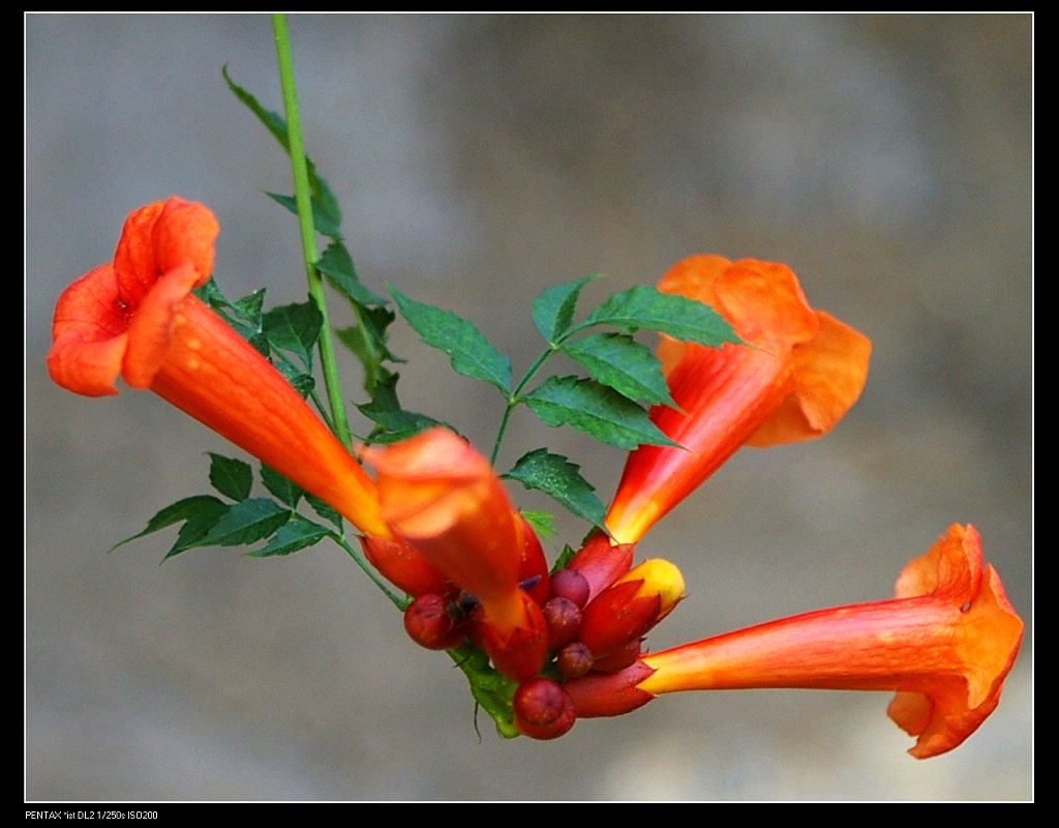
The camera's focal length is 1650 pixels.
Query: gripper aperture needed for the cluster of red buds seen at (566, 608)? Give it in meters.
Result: That'd be about 0.05 meters.
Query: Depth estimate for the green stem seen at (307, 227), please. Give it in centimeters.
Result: Roughly 33 centimeters.
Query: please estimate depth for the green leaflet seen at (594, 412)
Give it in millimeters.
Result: That's 292 millimeters.
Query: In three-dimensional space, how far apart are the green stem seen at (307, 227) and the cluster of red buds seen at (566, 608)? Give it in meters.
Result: My estimate is 0.10 meters.
